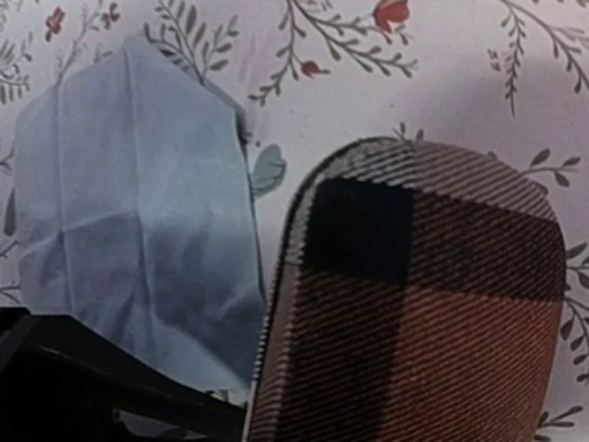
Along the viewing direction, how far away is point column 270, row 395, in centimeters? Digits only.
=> 9
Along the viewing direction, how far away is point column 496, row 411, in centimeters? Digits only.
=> 9
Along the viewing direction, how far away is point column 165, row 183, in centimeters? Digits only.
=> 19
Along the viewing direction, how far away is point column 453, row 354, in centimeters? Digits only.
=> 9
